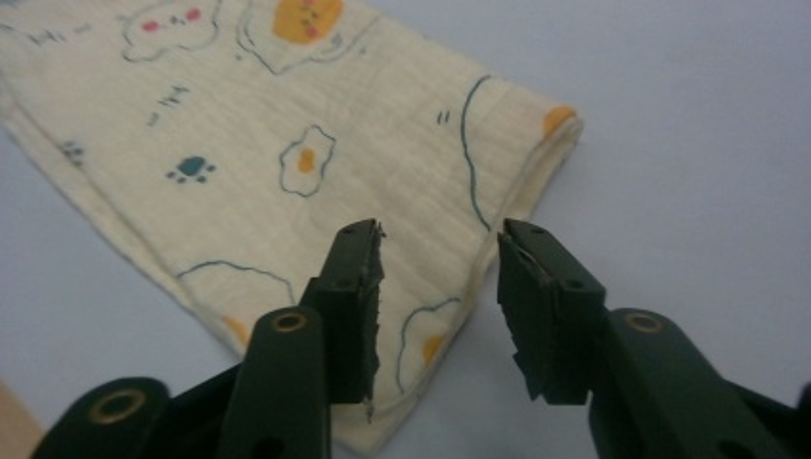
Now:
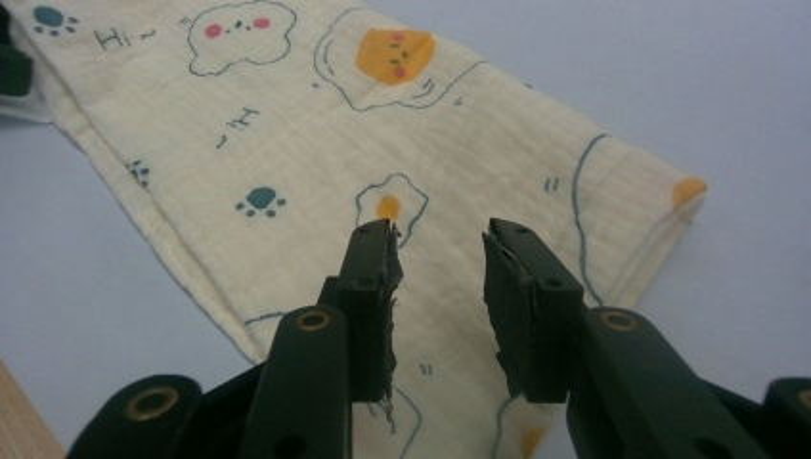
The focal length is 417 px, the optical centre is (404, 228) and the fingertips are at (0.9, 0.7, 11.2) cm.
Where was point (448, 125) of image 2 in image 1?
[353, 71]
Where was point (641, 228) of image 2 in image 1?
[519, 158]
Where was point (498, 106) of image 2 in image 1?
[397, 50]
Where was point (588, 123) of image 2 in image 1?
[475, 66]
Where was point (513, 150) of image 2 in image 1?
[409, 86]
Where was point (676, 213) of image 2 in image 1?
[548, 140]
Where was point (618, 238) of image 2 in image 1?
[501, 168]
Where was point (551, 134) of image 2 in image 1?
[444, 74]
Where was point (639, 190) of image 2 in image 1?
[516, 123]
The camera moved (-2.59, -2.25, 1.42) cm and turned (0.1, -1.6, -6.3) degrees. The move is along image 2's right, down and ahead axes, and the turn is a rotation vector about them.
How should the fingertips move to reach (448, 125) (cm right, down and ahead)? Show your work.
Match in image 1: (353, 71)
Lens distortion: small
Without the rotation = (353, 71) rotated by (-0.1, 1.6, 6.3) degrees = (382, 68)
Parallax in x = 382 - 448 = -66 px
Pixels from centre = 382 - 404 = -22 px
Depth = (focal length · move right - pixels from centre · move ahead) / parallax = (417 · (-2.59) - (-22) · 1.42) / (-66) = (-1080.03 - (-31.24)) / (-66) = -1048.79 / (-66) = 15.9 cm
Right of the camera = (x - centre x) · depth / focal length = (448 - 404) · 15.9 / 417 = 1.7 cm
Down from the camera = (y - centre y) · depth / focal length = (125 - 228) · 15.9 / 417 = -3.9 cm
From the fingertips = (right, down, depth) - fingertips = (1.7, -3.9, 15.9) - (0.9, 0.7, 11.2) = (0.8, -4.6, 4.7) cm
Between the fingers? no
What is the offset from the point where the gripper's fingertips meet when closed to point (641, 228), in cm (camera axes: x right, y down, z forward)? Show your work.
Match in image 1: (519, 158)
Lens distortion: small
Without the rotation = (519, 158) rotated by (-0.1, 1.6, 6.3) degrees = (539, 172)
Parallax in x = 539 - 641 = -102 px
Pixels from centre = 539 - 404 = 135 px
Depth = (focal length · move right - pixels from centre · move ahead) / parallax = (417 · (-2.59) - 135 · 1.42) / (-102) = (-1080.03 - 191.7) / (-102) = -1271.73 / (-102) = 12.5 cm
Right of the camera = (x - centre x) · depth / focal length = (641 - 404) · 12.5 / 417 = 7.1 cm
Down from the camera = (y - centre y) · depth / focal length = (228 - 228) · 12.5 / 417 = 0.0 cm
From the fingertips = (right, down, depth) - fingertips = (7.1, 0.0, 12.5) - (0.9, 0.7, 11.2) = (6.2, -0.7, 1.3) cm
Between the fingers? no
